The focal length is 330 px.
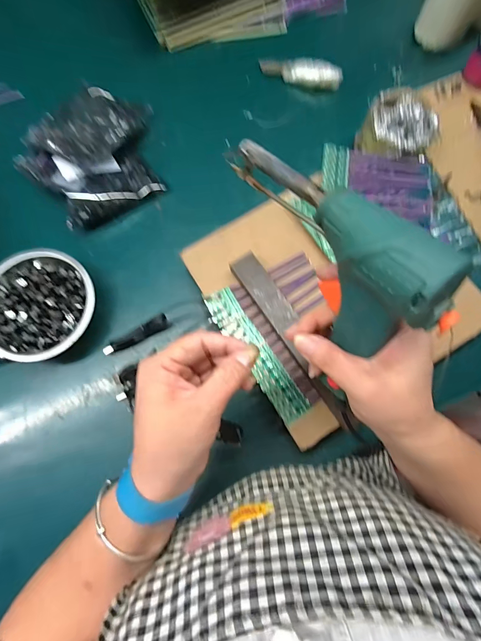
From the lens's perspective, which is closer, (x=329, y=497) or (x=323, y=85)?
(x=329, y=497)

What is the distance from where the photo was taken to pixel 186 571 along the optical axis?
226 millimetres

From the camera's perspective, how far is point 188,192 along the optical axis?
45.4 cm

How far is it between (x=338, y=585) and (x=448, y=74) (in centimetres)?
63.4

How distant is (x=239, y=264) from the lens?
366 millimetres

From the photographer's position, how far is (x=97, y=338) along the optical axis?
0.41 meters

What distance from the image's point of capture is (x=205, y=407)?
0.696ft

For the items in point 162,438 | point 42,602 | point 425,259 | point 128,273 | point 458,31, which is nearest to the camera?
point 425,259

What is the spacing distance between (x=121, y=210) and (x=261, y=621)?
0.44 m

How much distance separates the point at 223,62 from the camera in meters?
0.51

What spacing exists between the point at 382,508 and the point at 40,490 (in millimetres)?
353

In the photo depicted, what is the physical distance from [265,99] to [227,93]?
57 millimetres

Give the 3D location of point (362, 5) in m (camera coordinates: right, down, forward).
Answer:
(0.193, -0.500, 0.523)

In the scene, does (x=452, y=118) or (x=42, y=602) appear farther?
(x=452, y=118)

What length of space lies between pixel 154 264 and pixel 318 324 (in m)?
0.27

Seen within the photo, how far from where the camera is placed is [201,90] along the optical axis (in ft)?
1.60

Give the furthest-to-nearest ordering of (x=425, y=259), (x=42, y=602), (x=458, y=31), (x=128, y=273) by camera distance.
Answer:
1. (x=458, y=31)
2. (x=128, y=273)
3. (x=42, y=602)
4. (x=425, y=259)

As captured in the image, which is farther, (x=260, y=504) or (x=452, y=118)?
(x=452, y=118)

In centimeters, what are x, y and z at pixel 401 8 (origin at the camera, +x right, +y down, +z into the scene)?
(25.9, -50.3, 53.1)

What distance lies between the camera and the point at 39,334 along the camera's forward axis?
0.38 metres

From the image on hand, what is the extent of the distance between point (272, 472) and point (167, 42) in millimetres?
617

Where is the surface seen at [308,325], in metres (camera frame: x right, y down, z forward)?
(0.050, 0.003, 0.241)

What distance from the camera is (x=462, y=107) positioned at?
1.531 feet
